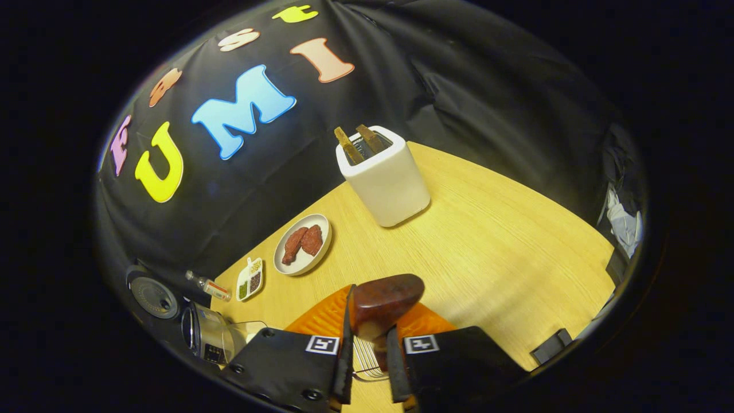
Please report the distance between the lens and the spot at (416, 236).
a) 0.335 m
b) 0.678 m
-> a)
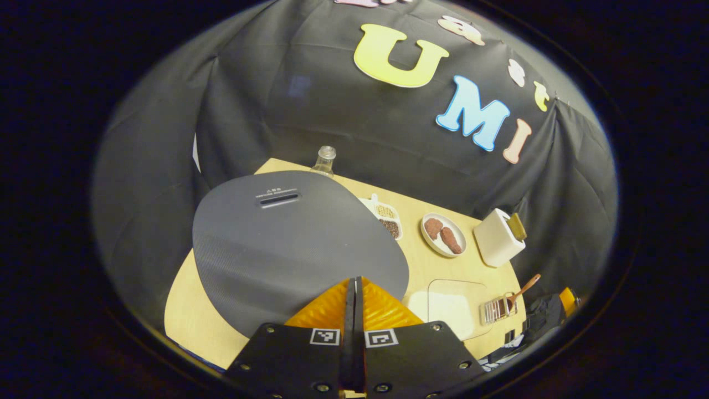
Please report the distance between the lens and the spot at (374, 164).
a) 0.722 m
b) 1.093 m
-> a)
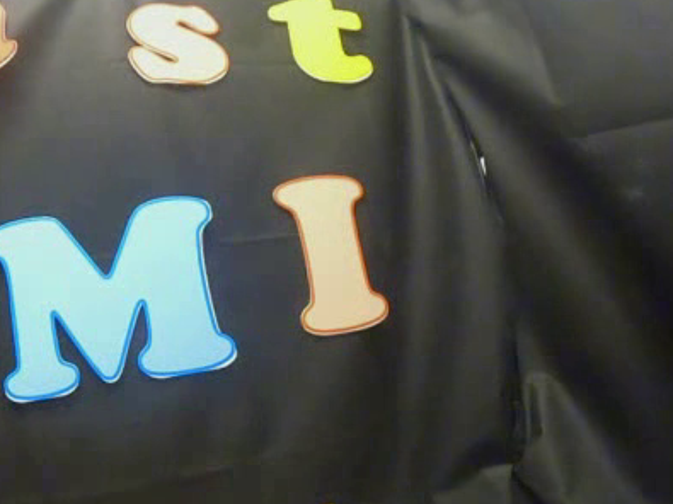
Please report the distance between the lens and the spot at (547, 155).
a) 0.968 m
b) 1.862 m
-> a)
